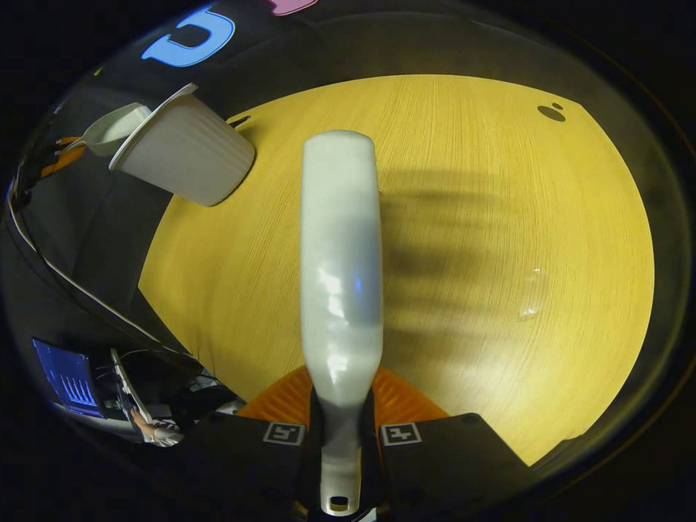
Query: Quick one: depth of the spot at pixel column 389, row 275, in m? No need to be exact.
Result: ~0.23 m
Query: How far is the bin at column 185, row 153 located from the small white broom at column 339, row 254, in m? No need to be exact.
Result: ~0.38 m
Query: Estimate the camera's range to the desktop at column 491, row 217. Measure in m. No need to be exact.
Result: ~0.20 m
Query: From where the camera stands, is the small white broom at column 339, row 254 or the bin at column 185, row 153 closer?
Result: the small white broom
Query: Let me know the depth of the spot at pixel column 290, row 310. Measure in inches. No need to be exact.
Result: ~11 in
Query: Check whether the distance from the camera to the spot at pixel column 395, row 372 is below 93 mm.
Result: no
